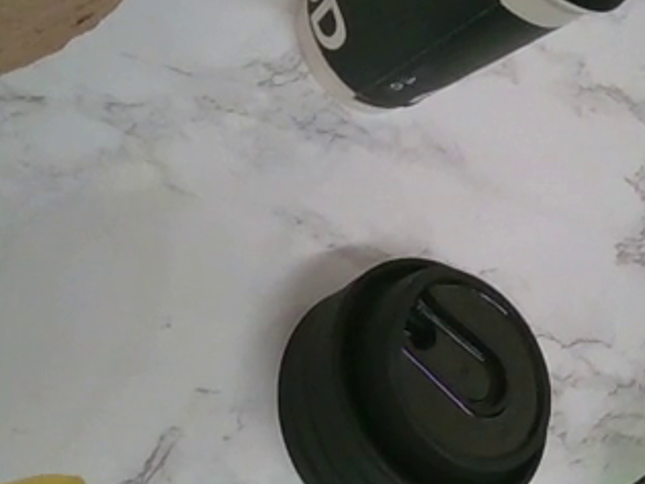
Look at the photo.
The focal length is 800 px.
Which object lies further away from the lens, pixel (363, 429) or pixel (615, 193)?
Of the pair pixel (363, 429) and pixel (615, 193), the one farther out is pixel (615, 193).
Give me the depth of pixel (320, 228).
The estimated depth of pixel (320, 228) from the camera is 30.1cm.
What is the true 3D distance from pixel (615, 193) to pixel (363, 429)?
As the crow flies, pixel (615, 193) to pixel (363, 429) is 25.1cm.
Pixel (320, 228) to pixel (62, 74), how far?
In the real scene, pixel (320, 228) and pixel (62, 74) are separated by 10.2cm, point to point.
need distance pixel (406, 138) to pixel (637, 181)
Measured point to point, pixel (406, 138) and pixel (637, 181) are 17.1cm apart.
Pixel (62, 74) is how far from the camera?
Pixel (62, 74) has a depth from the camera of 26.4cm.
